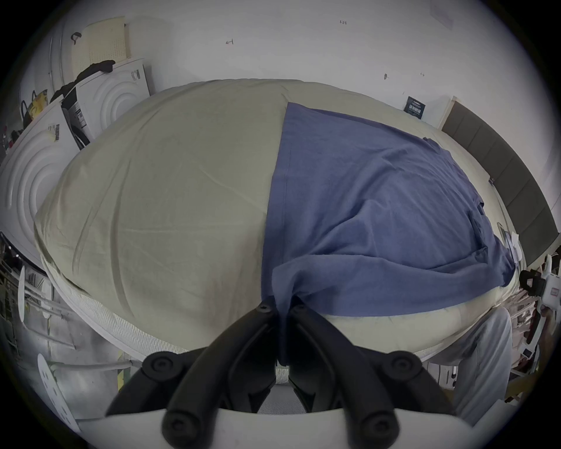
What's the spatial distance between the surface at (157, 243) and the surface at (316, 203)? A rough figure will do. 19 cm
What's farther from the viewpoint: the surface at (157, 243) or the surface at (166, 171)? the surface at (166, 171)
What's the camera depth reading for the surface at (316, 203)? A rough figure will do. 19 cm
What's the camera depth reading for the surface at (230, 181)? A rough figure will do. 20 cm
